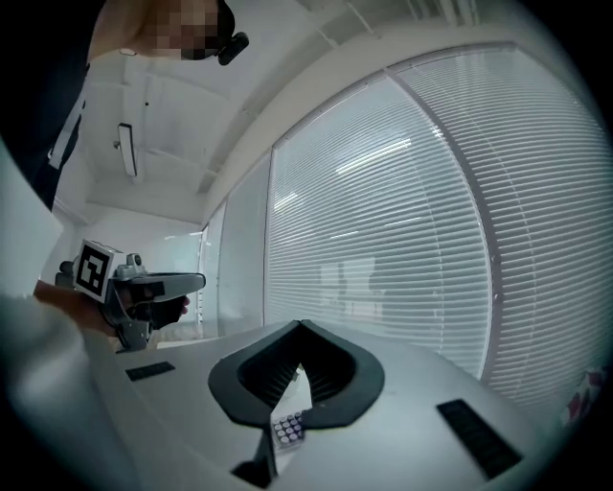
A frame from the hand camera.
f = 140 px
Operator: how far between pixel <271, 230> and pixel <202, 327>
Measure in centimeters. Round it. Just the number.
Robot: 264
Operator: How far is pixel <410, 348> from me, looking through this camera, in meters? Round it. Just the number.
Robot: 0.33
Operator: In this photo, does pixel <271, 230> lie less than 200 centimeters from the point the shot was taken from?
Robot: yes
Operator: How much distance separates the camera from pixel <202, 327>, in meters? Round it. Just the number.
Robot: 2.14
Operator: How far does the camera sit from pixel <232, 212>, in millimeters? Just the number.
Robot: 1498
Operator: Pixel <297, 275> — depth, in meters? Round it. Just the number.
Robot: 0.69
